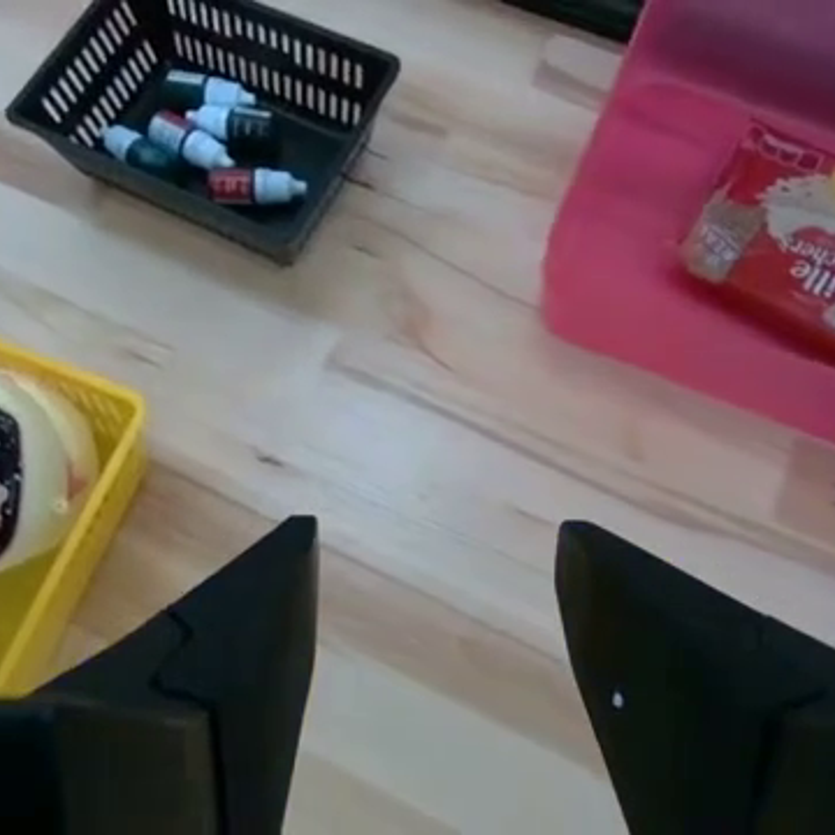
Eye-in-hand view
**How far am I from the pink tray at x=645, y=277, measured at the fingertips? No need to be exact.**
about 0.31 metres

